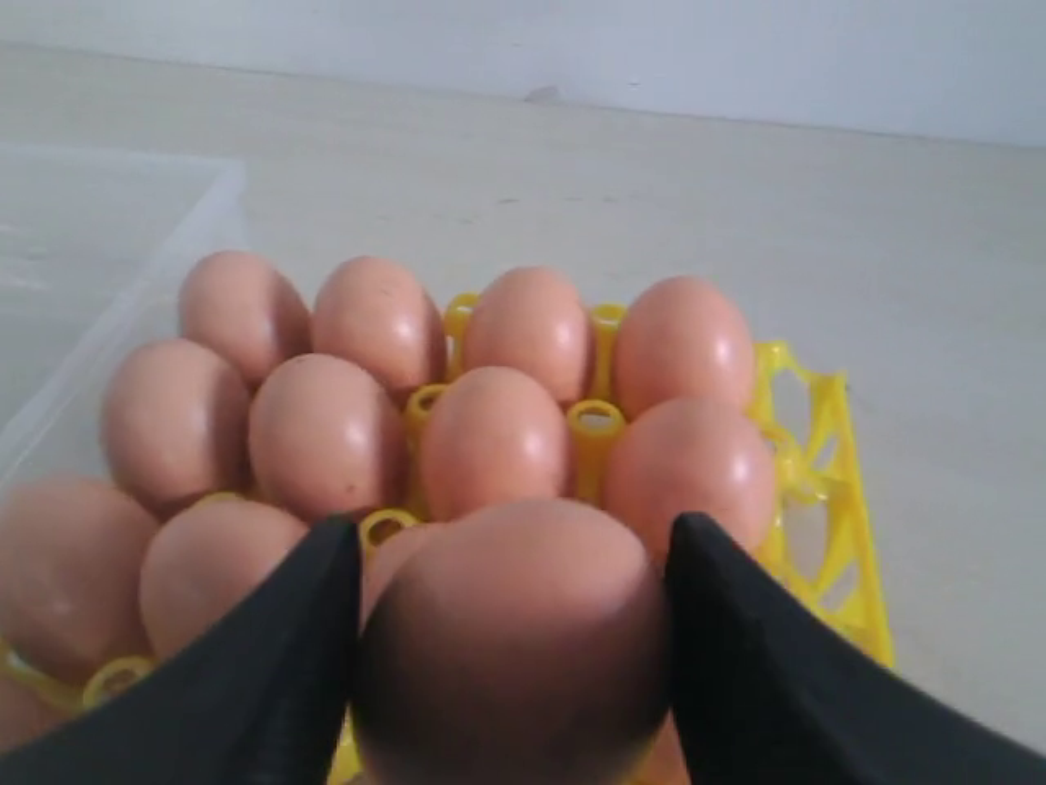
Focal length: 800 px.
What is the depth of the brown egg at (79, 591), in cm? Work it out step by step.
Real size ~ 4.9 cm
Edge pixels: (79, 478), (79, 682)
Apparent size = 682 - 478 = 204 px
Distance = focal length * real size / apparent size = 800 * 4.9 / 204 = 19.2 cm
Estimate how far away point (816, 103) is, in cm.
45.4
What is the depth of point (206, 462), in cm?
22.7
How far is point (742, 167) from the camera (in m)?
0.438
